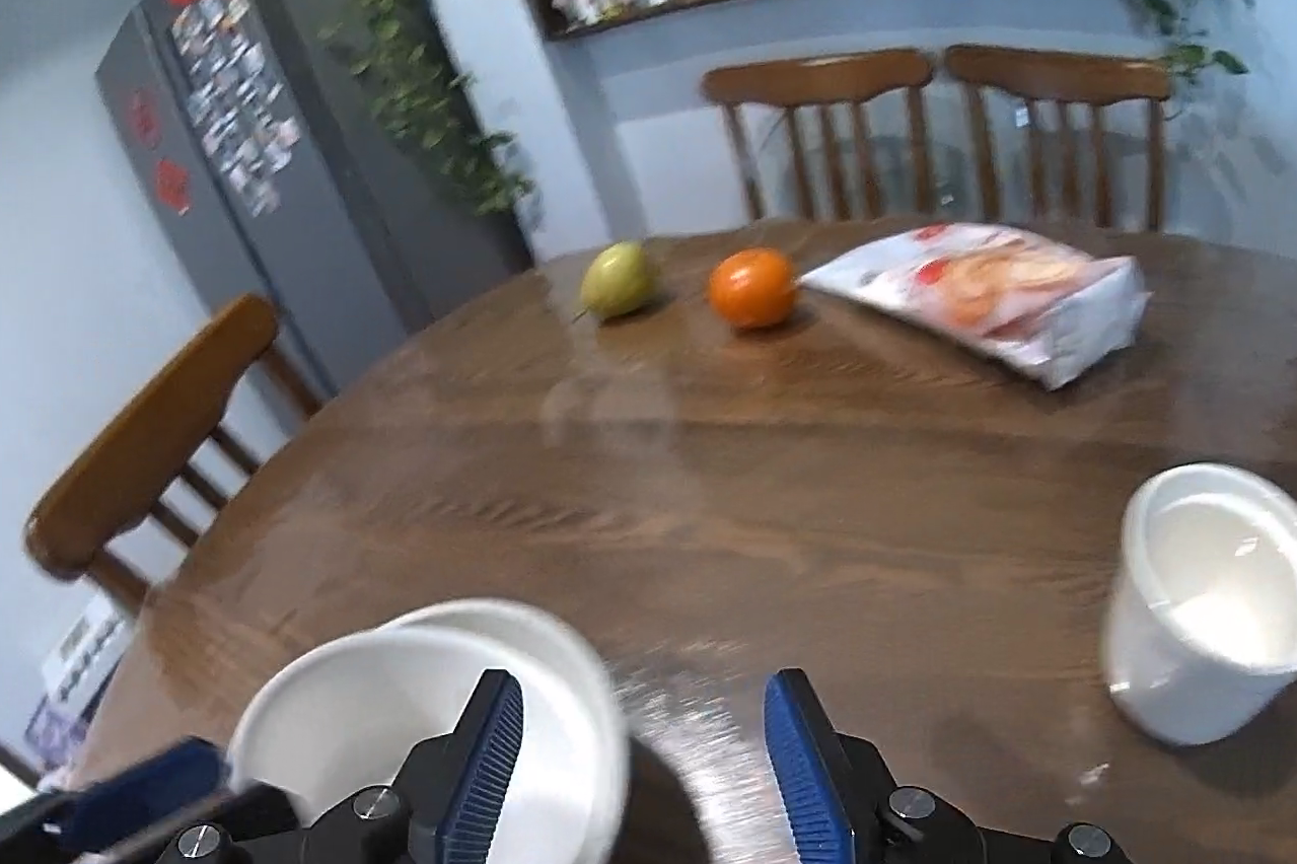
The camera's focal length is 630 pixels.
The width of the pear seen at (620, 284) is 60 millimeters.
Out of the snack bag seen at (1019, 297) and the large white bowl seen at (333, 727), closest to the camera is the large white bowl.
In the real scene, the pear seen at (620, 284) and the snack bag seen at (1019, 297) are separated by 292 millimeters, point to point.
